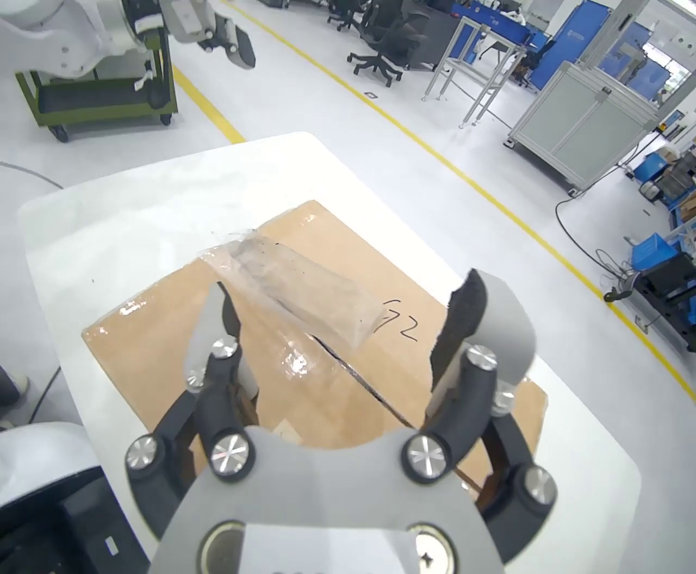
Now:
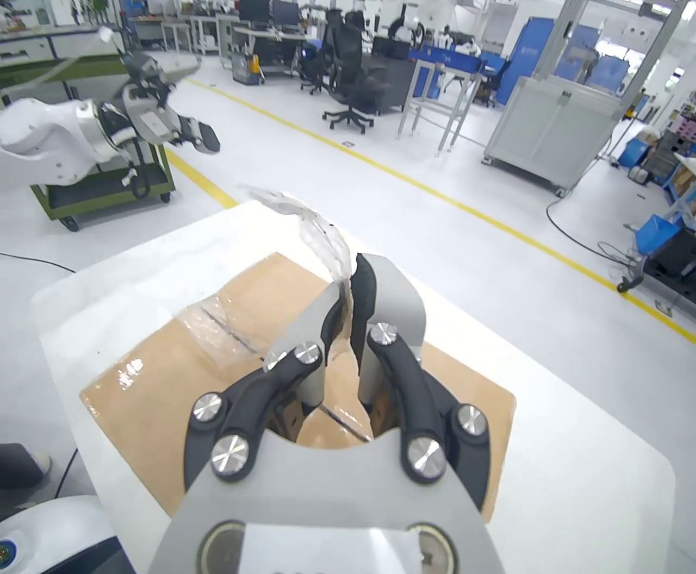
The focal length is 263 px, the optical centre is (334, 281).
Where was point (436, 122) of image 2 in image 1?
[467, 90]
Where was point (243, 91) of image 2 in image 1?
[264, 12]
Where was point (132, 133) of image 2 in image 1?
[160, 23]
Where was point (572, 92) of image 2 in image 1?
[612, 90]
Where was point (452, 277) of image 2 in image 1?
[453, 257]
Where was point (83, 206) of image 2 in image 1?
[75, 115]
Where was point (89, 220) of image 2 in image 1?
[80, 132]
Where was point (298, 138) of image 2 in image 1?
[317, 78]
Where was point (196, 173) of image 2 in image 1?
[201, 98]
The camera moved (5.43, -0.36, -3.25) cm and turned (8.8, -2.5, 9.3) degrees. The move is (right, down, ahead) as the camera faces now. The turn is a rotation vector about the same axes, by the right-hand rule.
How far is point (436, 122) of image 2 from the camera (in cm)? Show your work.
In image 1: (467, 90)
Lens distortion: too large to triangulate
Estimated depth ≈ 369.0 cm
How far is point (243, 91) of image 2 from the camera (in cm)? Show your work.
In image 1: (264, 12)
Lens distortion: too large to triangulate
Estimated depth ≈ 363.2 cm
